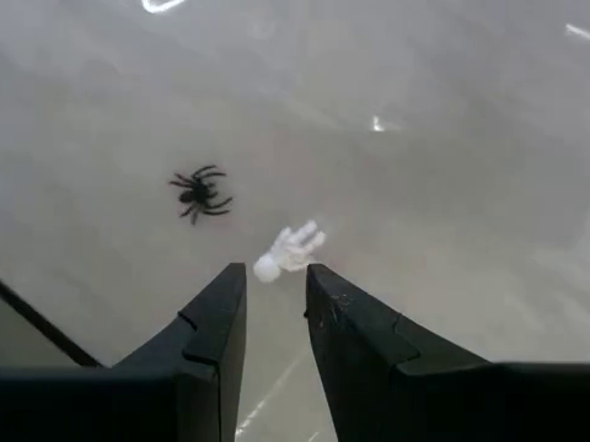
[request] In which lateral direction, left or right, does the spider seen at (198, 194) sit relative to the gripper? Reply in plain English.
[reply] The spider seen at (198, 194) lies to the gripper's left.
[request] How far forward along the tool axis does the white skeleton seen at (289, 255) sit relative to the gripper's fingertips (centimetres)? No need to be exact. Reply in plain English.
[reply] Along the tool axis, the white skeleton seen at (289, 255) sits beyond the tool tip by 7 cm.
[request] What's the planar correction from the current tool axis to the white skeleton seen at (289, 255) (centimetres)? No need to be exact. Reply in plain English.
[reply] The sideways and vertical offset from the gripper's axis to the white skeleton seen at (289, 255) is 1 cm right and 2 cm down.
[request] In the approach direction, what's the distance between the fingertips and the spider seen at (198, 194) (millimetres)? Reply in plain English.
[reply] The forward offset of the spider seen at (198, 194) from the gripper's fingertips along the gripper's pointing direction is 89 mm.
